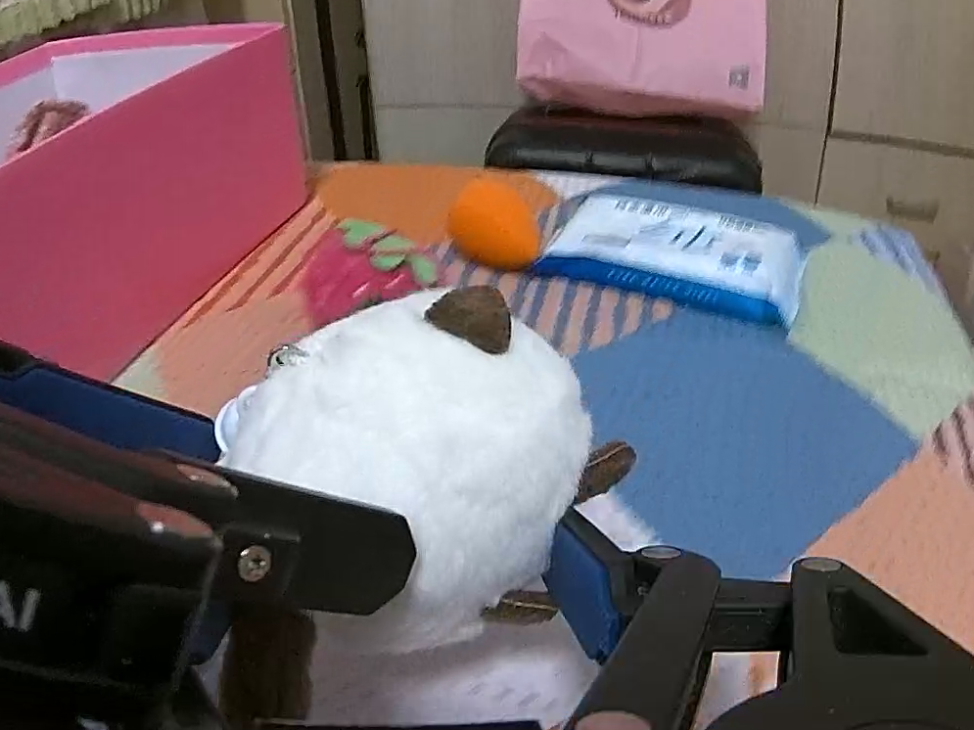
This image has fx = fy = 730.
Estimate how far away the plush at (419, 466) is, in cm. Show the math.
Real size ≈ 6.1 cm
Endpoints: (320, 329), (509, 591)
Apparent size = √((509 − 320)² + (591 − 329)²) = 323 px
Depth = focal length × real size ÷ apparent size = 730 × 6.1 ÷ 323 = 13.8 cm
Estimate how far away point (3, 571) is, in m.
0.050
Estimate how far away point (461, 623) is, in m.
0.129
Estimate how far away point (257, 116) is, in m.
0.362
